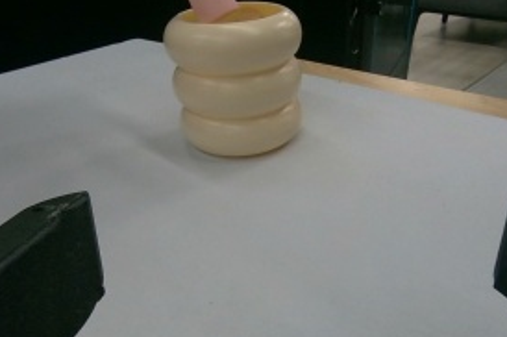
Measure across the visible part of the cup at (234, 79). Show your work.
True span ≈ 9.7 cm
Opposite edges: (173, 79), (300, 79)
Span in the image = 300 - 173 = 127 px
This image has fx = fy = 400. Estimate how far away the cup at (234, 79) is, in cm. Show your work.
Depth = focal length × true span / span in the image = 400 × 9.7 / 127 = 30.6 cm
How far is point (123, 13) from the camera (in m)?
0.929
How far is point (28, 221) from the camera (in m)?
0.075
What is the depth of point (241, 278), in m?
0.215
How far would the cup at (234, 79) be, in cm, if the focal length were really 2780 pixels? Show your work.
Depth = focal length × true span / span in the image = 2780 × 9.7 / 127 = 212.3 cm
